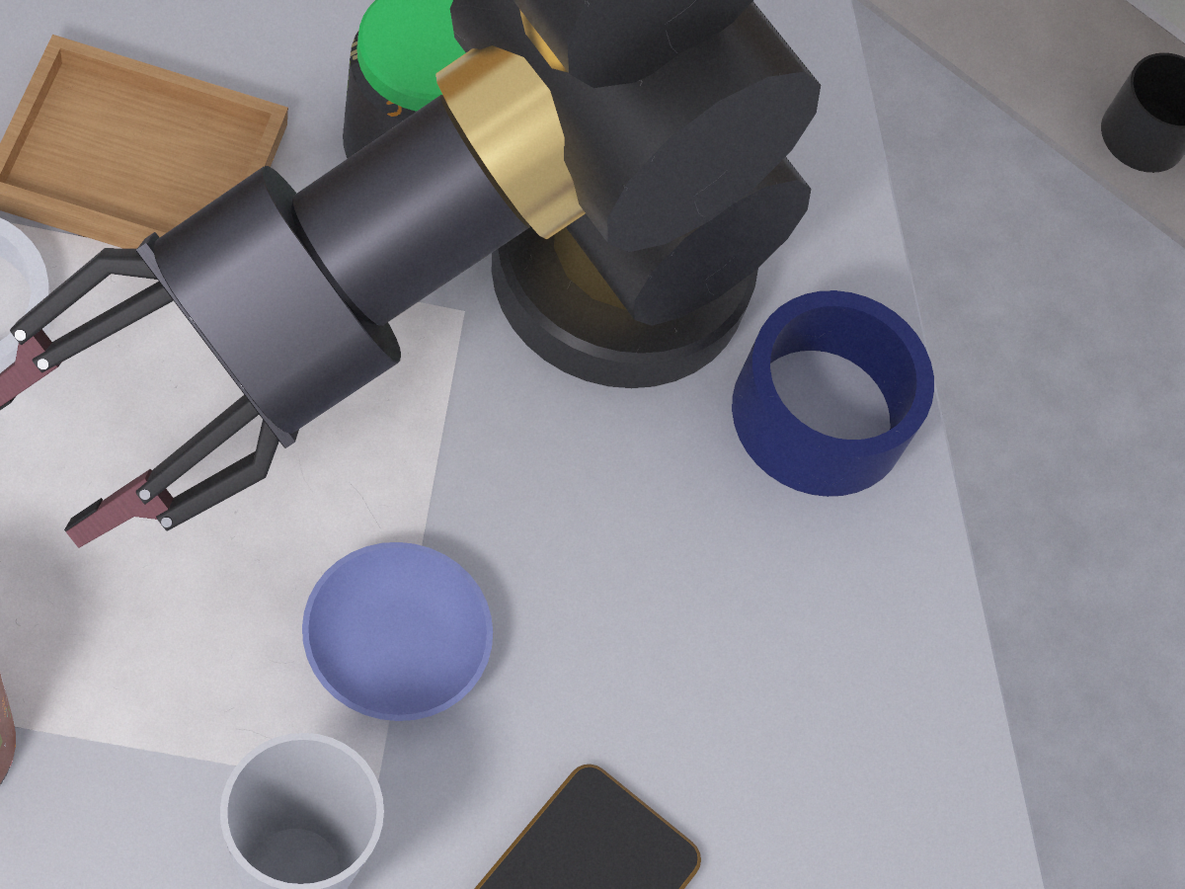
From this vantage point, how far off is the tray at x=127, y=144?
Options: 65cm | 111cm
111cm
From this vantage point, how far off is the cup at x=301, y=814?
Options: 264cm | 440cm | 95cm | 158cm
95cm
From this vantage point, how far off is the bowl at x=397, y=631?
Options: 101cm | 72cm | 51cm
101cm
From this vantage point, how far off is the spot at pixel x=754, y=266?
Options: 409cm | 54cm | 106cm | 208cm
106cm
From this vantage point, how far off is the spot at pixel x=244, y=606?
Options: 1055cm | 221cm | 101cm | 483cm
101cm
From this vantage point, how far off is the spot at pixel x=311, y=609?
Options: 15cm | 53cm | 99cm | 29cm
99cm
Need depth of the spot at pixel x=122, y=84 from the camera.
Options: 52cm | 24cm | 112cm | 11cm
112cm
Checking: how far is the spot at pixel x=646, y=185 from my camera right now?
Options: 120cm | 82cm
82cm
